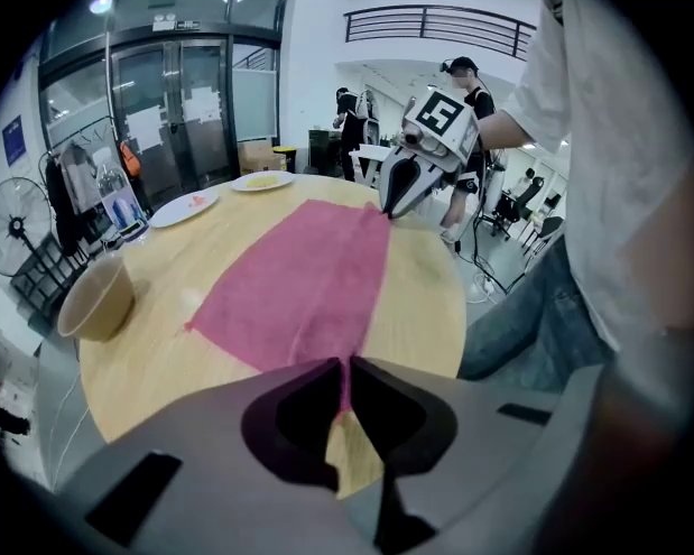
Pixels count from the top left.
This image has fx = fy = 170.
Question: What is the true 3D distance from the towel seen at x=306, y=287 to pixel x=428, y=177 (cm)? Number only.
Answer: 22.7

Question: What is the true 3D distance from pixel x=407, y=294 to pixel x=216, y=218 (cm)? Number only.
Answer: 31.8

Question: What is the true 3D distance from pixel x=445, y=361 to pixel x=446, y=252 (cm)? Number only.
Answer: 16.8

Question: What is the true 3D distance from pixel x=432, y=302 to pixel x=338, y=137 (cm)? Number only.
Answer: 334.2

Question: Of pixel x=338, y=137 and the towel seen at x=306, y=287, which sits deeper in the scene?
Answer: pixel x=338, y=137

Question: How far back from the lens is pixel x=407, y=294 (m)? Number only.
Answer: 0.172

